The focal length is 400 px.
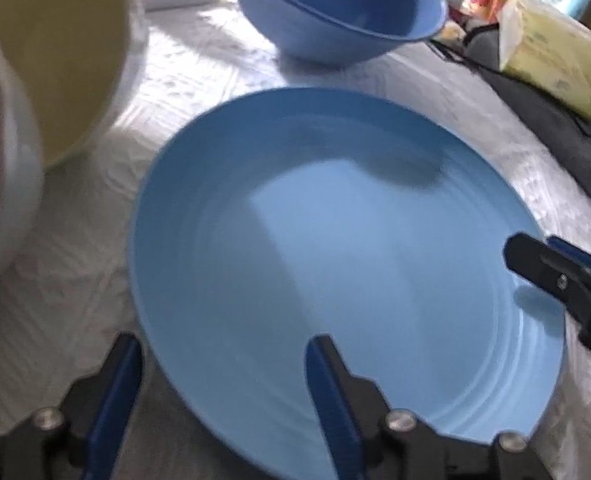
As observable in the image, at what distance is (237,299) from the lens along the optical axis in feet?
0.479

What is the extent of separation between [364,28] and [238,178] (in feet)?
0.611

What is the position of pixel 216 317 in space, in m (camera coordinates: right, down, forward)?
(-0.028, 0.028, 0.139)

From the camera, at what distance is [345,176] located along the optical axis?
200 mm

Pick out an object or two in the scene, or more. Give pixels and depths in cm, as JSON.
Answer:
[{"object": "large light-blue plate", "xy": [347, 275], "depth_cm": 16.6}, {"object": "yellow-lined bowl", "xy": [43, 37], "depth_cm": 12.2}]

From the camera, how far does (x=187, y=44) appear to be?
0.259m

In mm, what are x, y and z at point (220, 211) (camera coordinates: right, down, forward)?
(-32, -12, 165)

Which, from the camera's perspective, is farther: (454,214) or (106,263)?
(454,214)

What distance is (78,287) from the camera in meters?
0.135

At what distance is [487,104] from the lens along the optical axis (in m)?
0.307

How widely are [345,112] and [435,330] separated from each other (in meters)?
0.122

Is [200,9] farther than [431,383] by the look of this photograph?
Yes

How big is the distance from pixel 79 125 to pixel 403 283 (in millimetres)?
149

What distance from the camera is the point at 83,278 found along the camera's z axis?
0.138m

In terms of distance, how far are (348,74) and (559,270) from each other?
200 millimetres

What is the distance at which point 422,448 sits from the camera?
0.232ft

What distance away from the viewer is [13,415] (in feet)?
0.327

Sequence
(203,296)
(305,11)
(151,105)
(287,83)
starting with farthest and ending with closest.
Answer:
(287,83) → (151,105) → (305,11) → (203,296)
